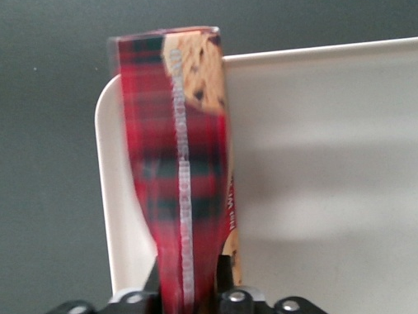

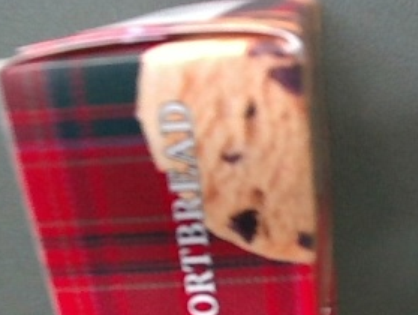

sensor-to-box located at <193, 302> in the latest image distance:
7.7 centimetres
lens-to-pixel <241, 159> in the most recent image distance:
7.1 centimetres
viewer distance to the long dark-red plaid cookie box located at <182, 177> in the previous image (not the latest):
11.2 centimetres
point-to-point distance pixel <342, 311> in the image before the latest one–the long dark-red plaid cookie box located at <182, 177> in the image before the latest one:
17.0 centimetres
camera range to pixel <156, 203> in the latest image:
7.4 centimetres
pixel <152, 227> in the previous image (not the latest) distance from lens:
11.6 centimetres
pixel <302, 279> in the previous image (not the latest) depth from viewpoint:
21.2 centimetres
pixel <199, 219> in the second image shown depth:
7.4 centimetres
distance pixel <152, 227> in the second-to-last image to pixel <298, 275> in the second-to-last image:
13.7 centimetres
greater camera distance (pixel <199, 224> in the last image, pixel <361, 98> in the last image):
Pixel <361, 98> in the last image
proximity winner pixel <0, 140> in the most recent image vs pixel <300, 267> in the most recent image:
Pixel <300, 267> in the most recent image
